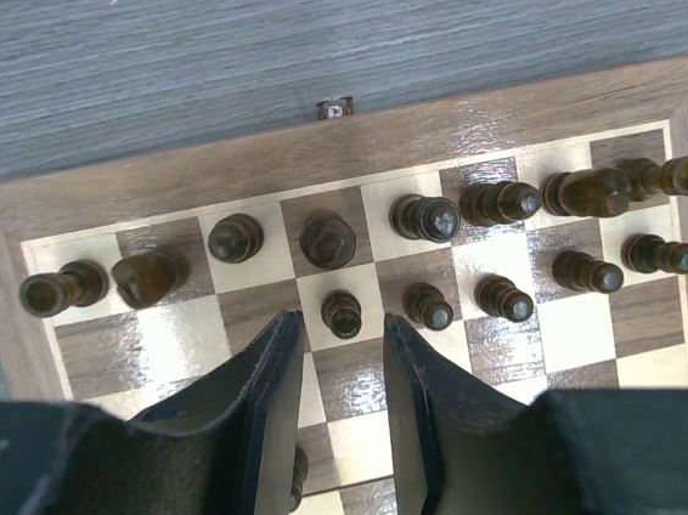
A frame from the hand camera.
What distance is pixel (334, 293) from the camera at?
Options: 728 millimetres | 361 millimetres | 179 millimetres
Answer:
179 millimetres
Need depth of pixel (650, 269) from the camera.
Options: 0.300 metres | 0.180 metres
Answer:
0.180 metres
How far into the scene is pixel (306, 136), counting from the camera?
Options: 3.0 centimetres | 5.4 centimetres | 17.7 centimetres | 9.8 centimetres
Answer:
17.7 centimetres
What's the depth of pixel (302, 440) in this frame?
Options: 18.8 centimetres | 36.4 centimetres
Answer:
18.8 centimetres
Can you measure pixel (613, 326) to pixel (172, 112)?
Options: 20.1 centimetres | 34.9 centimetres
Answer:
20.1 centimetres
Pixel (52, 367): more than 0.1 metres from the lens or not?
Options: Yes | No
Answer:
Yes
